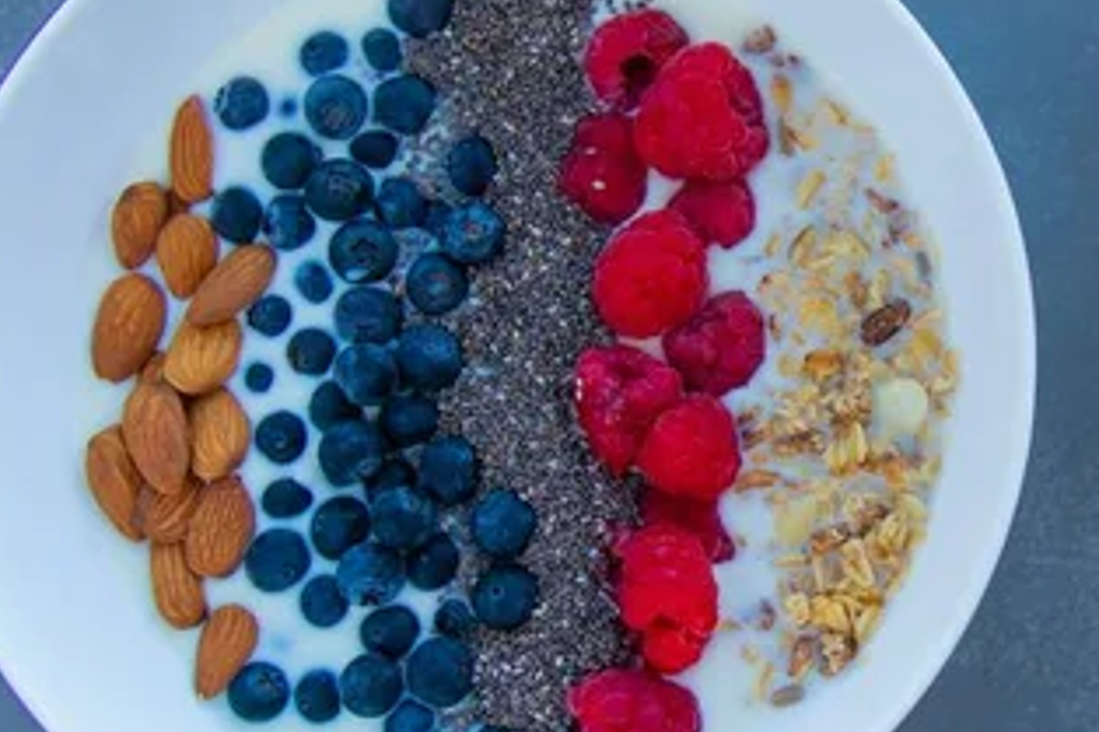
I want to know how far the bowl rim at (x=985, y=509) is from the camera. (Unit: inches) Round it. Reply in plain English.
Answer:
The z-distance from the camera to the bowl rim at (x=985, y=509) is 18 inches.
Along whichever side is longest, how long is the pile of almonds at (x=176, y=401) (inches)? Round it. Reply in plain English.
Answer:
The actual length of the pile of almonds at (x=176, y=401) is close to 4 inches.
